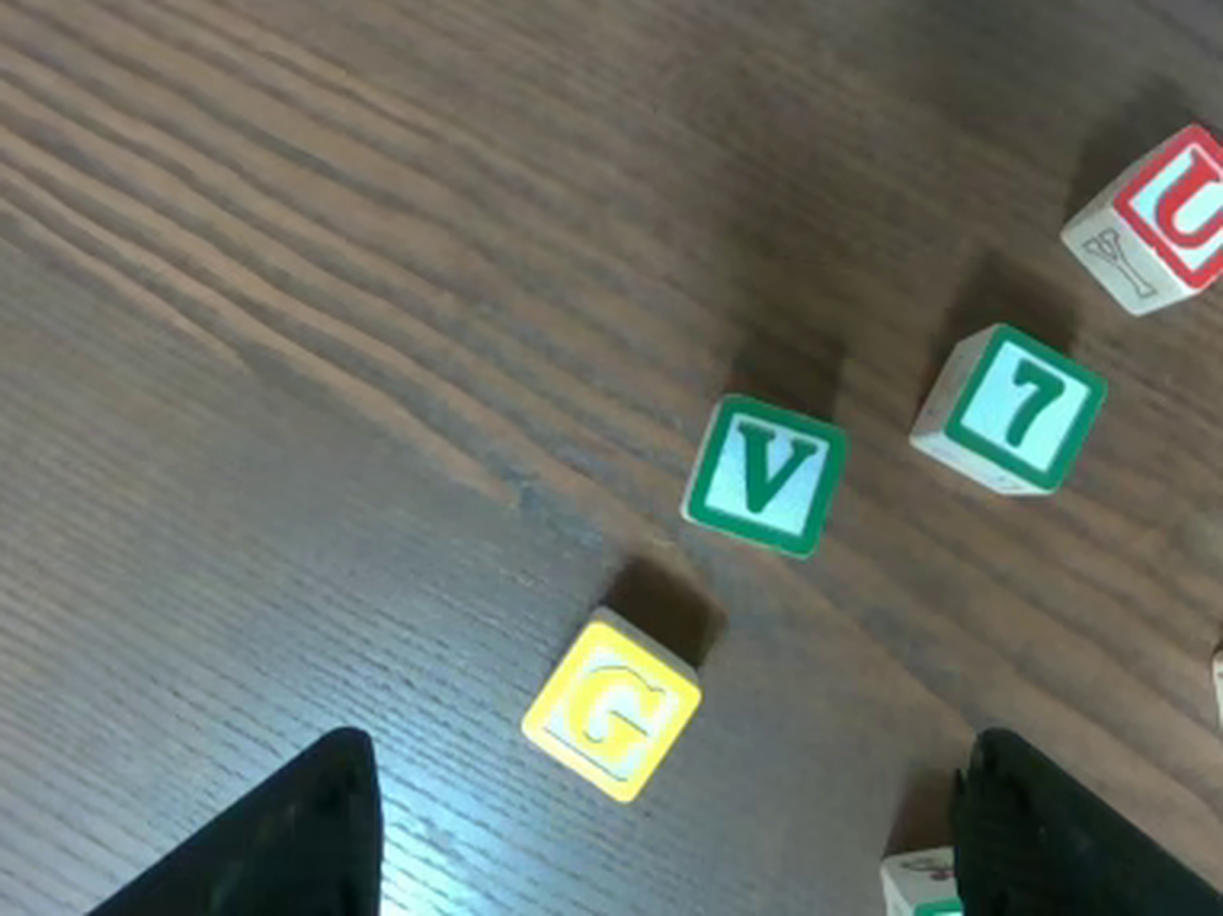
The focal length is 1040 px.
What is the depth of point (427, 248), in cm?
26.5
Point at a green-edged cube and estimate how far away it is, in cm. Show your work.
Location: (769, 456)
Endpoints: (700, 454), (831, 496)
Size in pixels = √((831 − 700)² + (496 − 454)²) = 138 px
Actual size ≈ 3.1 cm
Distance = focal length × actual size / size in pixels = 1040 × 3.1 / 138 = 23.4 cm
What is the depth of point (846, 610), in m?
0.261
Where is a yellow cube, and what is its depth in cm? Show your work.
Location: (622, 696)
Endpoints: (574, 767), (656, 644)
Size in pixels = √((656 − 574)² + (767 − 644)²) = 148 px
Actual size ≈ 3.2 cm
Distance = focal length × actual size / size in pixels = 1040 × 3.2 / 148 = 22.5 cm
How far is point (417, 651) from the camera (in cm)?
25.8
